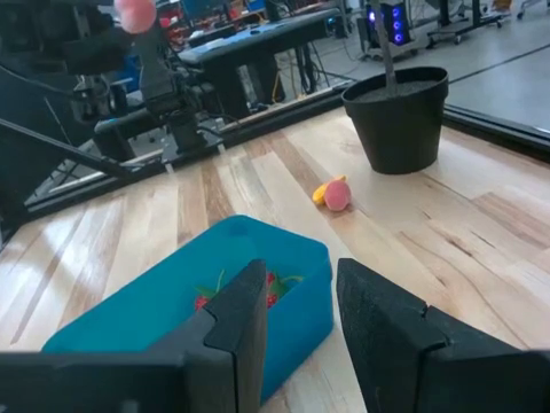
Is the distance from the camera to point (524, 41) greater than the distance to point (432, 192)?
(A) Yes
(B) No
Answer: A
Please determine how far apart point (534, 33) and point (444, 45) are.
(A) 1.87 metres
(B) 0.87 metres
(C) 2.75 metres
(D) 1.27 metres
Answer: B
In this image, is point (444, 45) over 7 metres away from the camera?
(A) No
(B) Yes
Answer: A
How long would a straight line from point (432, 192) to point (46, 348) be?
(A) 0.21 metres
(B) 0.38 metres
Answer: B
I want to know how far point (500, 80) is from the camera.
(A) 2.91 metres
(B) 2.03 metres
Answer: A
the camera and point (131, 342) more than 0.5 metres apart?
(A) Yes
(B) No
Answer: B
